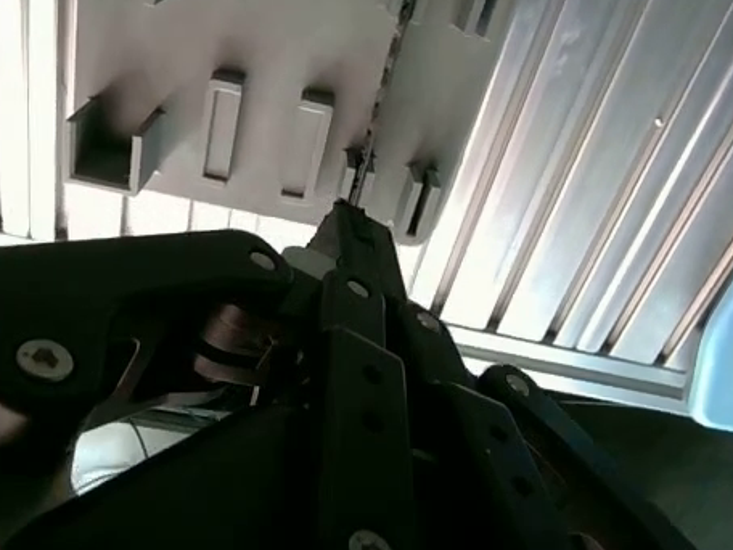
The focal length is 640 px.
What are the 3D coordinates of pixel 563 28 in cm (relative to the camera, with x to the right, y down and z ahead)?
(9.8, -12.3, 32.9)

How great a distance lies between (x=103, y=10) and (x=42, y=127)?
0.258ft

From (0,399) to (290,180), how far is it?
0.956 ft

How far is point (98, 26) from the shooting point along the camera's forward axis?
30.9 cm

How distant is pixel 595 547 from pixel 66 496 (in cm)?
8.1

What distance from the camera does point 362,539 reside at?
6.8 cm

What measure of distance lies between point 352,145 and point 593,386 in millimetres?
243

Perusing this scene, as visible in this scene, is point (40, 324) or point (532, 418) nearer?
point (40, 324)

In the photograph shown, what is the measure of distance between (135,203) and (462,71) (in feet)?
0.651

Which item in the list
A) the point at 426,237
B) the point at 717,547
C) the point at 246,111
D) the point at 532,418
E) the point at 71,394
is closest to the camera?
the point at 71,394

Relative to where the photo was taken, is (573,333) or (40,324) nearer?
(40,324)

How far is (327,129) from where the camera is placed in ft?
1.089

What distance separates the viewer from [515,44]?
33.2cm

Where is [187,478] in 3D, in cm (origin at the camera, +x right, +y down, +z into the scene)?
(-2.1, 2.4, 7.2)

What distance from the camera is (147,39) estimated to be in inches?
12.37

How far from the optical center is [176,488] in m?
0.070

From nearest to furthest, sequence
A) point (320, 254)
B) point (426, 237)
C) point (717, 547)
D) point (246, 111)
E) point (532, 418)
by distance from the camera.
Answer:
point (532, 418) < point (320, 254) < point (246, 111) < point (426, 237) < point (717, 547)

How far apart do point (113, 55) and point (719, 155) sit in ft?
1.084

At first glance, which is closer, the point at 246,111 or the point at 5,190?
the point at 246,111

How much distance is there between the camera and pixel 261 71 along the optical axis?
0.325m

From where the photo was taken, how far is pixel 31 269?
0.084 m

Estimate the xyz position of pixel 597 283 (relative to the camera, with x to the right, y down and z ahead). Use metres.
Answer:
(0.143, 0.006, 0.410)

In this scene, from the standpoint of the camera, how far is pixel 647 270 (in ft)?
1.333
